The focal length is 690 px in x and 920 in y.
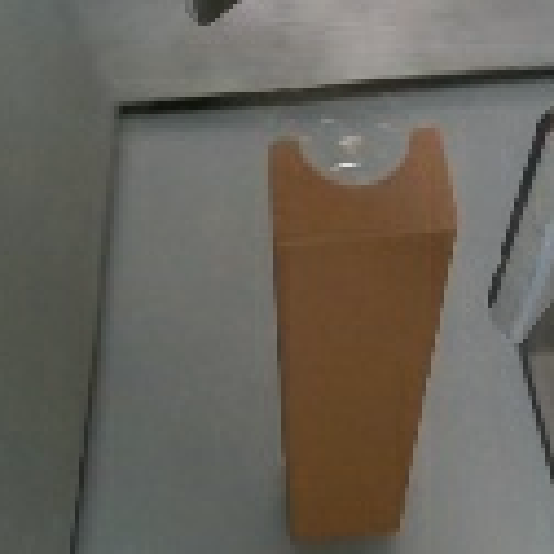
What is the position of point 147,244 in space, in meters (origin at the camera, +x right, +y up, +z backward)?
(-0.068, 0.013, -0.369)

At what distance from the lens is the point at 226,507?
301 millimetres

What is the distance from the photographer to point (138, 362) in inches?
13.20

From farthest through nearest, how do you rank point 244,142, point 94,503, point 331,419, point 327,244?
1. point 244,142
2. point 94,503
3. point 331,419
4. point 327,244

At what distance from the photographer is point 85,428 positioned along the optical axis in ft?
1.051

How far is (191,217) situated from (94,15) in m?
0.109

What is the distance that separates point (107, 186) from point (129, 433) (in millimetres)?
112

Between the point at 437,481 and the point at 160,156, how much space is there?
20.6cm

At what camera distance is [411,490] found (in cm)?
30.0

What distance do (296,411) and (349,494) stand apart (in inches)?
2.24

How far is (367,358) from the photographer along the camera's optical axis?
0.206 metres

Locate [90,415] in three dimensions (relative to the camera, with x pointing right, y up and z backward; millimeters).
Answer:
(-86, -48, -324)

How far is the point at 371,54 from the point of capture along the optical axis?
1.324 feet

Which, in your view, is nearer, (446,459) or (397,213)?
(397,213)

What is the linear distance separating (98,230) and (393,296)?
21.3cm

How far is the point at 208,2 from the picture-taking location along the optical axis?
14.4 centimetres

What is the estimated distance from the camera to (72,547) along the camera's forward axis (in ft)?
0.966

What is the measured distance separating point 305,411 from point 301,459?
0.027m

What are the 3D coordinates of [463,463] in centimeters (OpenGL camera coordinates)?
(8.3, -6.2, -30.4)

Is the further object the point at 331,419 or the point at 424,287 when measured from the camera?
the point at 331,419

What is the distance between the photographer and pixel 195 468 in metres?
0.309

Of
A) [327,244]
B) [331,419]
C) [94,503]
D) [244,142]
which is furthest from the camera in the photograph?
[244,142]

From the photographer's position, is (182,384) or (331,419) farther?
(182,384)
